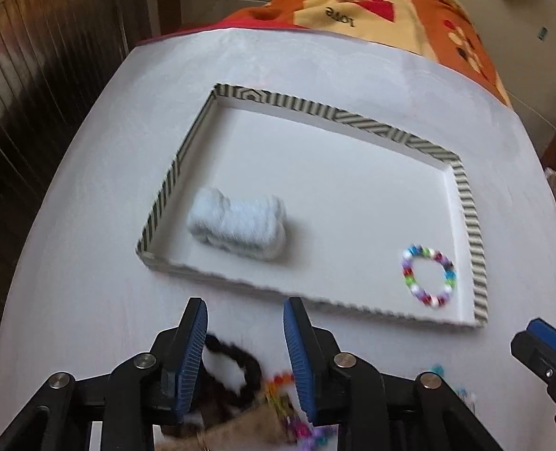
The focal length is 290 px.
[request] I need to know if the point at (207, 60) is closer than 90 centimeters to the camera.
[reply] yes
